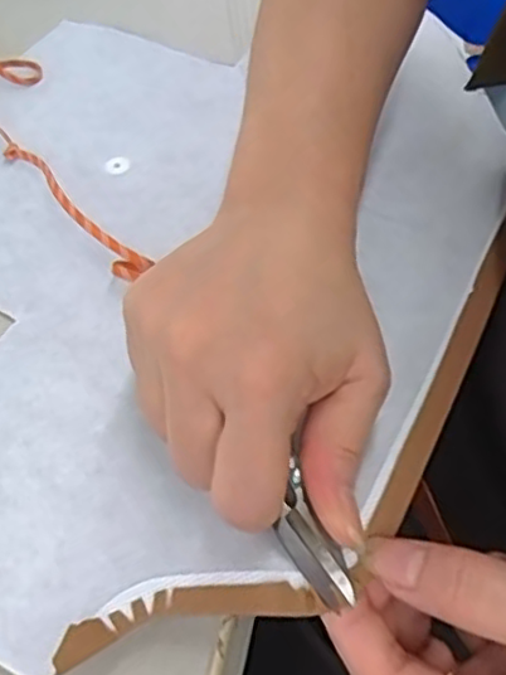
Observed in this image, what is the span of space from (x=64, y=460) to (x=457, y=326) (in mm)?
164

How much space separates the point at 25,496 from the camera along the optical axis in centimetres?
27.1

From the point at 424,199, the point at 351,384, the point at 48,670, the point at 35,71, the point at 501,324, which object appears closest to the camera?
the point at 48,670

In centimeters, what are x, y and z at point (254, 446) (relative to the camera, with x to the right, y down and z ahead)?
(0.0, 3.2, 22.4)

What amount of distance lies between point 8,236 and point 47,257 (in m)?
0.026

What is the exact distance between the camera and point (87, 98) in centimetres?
39.8

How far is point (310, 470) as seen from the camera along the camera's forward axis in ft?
0.798

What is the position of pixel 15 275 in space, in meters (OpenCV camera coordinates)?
(-0.111, -0.029, 0.328)

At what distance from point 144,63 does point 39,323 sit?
0.189 meters

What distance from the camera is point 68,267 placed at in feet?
1.086

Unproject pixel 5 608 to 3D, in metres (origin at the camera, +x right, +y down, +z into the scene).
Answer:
(-0.082, 0.089, 0.246)

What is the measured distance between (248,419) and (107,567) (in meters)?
0.076

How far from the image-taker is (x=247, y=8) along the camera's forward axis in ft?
1.606

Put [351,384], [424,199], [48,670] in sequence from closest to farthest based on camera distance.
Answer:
[48,670], [351,384], [424,199]

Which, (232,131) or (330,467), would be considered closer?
(330,467)

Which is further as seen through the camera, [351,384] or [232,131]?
[232,131]

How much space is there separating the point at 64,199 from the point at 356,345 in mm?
163

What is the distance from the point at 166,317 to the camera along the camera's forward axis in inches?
9.27

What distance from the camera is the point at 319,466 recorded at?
9.57 inches

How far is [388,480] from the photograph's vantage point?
25.7cm

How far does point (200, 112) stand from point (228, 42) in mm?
134

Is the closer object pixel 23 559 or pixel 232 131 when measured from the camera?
pixel 23 559

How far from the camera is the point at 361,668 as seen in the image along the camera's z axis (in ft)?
0.752
